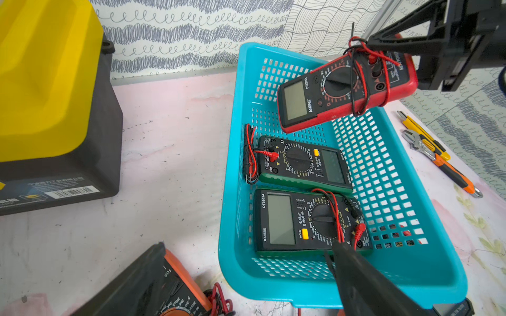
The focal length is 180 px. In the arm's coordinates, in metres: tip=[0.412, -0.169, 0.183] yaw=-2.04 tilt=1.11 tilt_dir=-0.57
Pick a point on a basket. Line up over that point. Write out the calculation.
Basket: pixel (232, 164)
Spot straight below the gripper: (235, 266)
Gap right in the picture ≈ -0.007 m
Gap up in the picture ≈ 0.086 m
Picture right, in the arm's axes = (cos(yaw), sin(yaw)) = (cos(-2.04), sin(-2.04)) = (-0.452, -0.892)
Picture up, in the arm's axes = (-sin(yaw), cos(yaw)) = (0.892, -0.452)
Move = gap right × picture right + gap up × picture up = -0.007 × (-0.452, -0.892) + 0.086 × (0.892, -0.452) = (0.080, -0.033) m
Goal = tip + move = (0.412, -0.169) + (0.080, -0.033) = (0.492, -0.202) m
Length of the move = √(0.080² + (-0.033)²) = 0.087 m
Lined up to begin with (within 0.02 m)? 0.087 ≥ 0.02, so no
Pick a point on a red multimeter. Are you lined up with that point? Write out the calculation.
Red multimeter: pixel (341, 90)
Spot straight below the gripper: (235, 266)
Gap right in the picture ≈ 0.146 m
Gap up in the picture ≈ 0.208 m
Picture right, in the arm's axes = (cos(yaw), sin(yaw)) = (cos(-2.04), sin(-2.04)) = (-0.452, -0.892)
Picture up, in the arm's axes = (-sin(yaw), cos(yaw)) = (0.892, -0.452)
Move = gap right × picture right + gap up × picture up = 0.146 × (-0.452, -0.892) + 0.208 × (0.892, -0.452) = (0.120, -0.224) m
Goal = tip + move = (0.412, -0.169) + (0.120, -0.224) = (0.532, -0.393) m
Length of the move = √(0.120² + (-0.224)²) = 0.254 m
Lined up (within 0.02 m)? 0.254 ≥ 0.02, so no
